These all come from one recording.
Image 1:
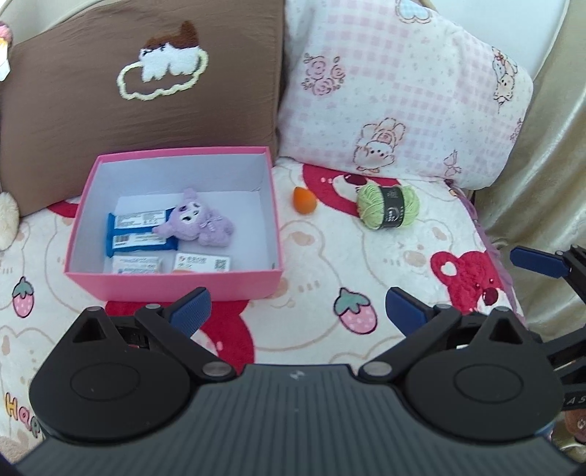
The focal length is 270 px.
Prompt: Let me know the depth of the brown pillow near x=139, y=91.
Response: 0.341 m

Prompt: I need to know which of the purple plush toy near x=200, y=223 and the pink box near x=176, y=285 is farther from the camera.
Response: The purple plush toy

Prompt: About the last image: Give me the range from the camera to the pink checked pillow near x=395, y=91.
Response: 0.438 m

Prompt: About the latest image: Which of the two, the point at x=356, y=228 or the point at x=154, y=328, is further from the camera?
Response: The point at x=356, y=228

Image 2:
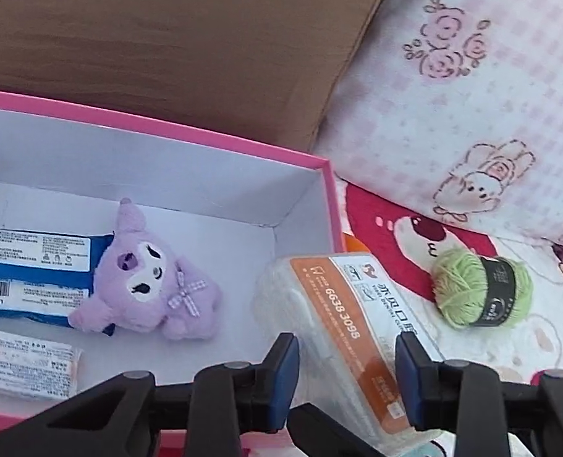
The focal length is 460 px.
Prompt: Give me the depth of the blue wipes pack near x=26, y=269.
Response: 0.304 m

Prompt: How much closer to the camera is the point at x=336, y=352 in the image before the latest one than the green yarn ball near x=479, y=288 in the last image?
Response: 0.068 m

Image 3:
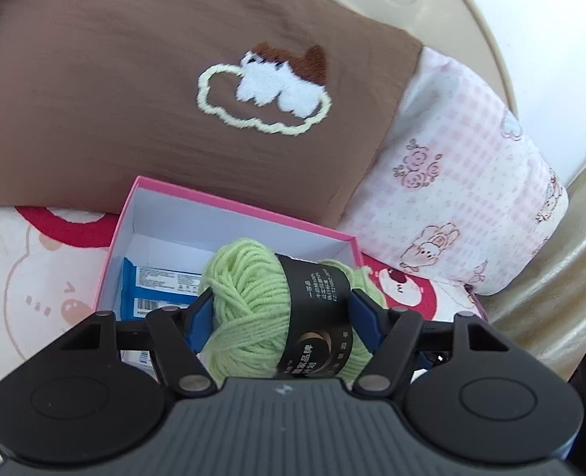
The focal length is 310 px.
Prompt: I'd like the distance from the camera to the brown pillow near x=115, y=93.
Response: 0.267 m

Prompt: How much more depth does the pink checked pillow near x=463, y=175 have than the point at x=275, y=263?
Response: 0.315 m

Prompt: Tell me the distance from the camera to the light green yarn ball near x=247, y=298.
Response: 0.129 m

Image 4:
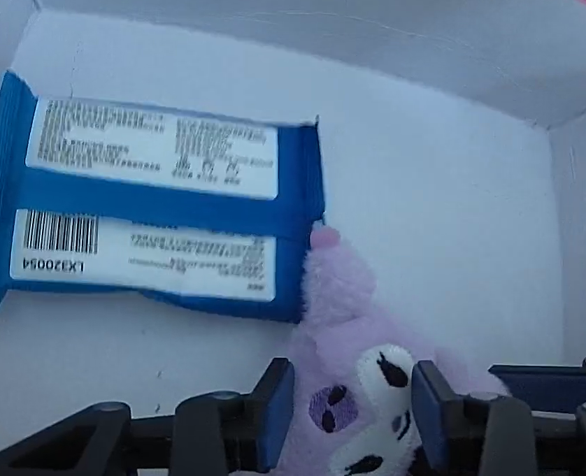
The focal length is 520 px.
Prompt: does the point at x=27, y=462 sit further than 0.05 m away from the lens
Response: Yes

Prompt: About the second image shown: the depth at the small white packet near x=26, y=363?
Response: 0.273 m

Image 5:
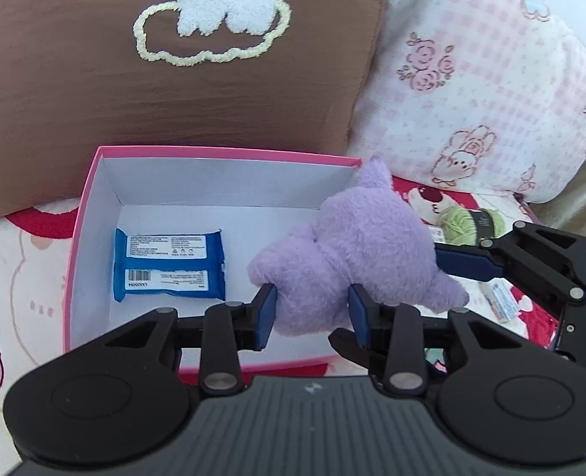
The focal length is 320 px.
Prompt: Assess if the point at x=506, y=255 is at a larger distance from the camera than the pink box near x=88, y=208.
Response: No

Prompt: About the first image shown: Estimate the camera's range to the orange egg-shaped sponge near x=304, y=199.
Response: 0.474 m

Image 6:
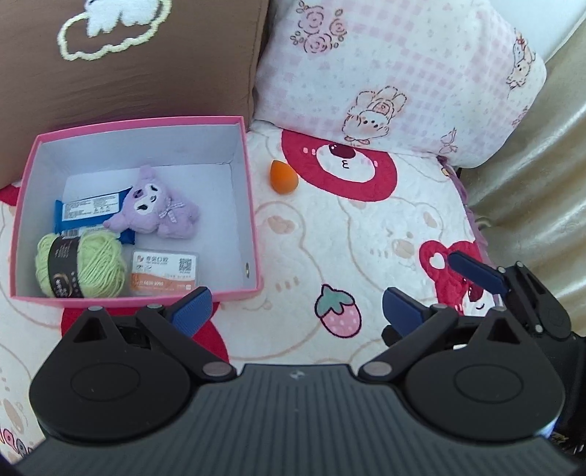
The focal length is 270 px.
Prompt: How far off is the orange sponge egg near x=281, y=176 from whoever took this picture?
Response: 0.393 m

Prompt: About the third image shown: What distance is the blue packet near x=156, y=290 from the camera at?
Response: 0.321 m

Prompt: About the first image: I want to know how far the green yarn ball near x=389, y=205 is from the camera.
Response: 0.455 m

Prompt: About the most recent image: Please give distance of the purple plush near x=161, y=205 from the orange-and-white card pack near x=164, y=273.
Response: 0.084 m

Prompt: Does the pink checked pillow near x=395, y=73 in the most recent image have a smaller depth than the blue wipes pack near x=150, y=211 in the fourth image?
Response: No

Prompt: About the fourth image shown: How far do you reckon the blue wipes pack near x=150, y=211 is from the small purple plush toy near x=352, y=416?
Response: 0.091 m

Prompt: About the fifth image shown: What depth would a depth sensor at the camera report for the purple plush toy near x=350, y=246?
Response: 0.158 m

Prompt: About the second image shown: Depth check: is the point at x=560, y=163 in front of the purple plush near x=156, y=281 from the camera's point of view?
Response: No

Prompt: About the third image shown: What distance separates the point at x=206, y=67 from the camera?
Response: 0.290 m

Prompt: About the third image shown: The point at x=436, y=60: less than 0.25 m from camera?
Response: No

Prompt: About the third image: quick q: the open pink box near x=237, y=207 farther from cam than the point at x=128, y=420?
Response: Yes

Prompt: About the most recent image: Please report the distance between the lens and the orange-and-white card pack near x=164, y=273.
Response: 0.292 m

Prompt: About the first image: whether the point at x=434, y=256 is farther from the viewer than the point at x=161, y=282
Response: Yes

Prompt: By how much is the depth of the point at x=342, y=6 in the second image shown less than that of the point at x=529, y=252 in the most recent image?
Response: 0.243 m

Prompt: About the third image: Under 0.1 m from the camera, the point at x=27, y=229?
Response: No

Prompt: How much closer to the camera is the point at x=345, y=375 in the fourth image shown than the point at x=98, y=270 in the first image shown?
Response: 0.188 m

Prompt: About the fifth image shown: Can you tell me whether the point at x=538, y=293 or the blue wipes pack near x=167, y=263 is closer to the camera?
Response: The point at x=538, y=293

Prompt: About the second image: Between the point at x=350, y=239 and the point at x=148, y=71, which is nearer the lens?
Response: The point at x=148, y=71

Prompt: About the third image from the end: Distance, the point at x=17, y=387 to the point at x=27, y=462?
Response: 0.096 m

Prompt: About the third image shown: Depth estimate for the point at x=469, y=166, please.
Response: 0.442 m

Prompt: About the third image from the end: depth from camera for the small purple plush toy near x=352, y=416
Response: 0.149 m

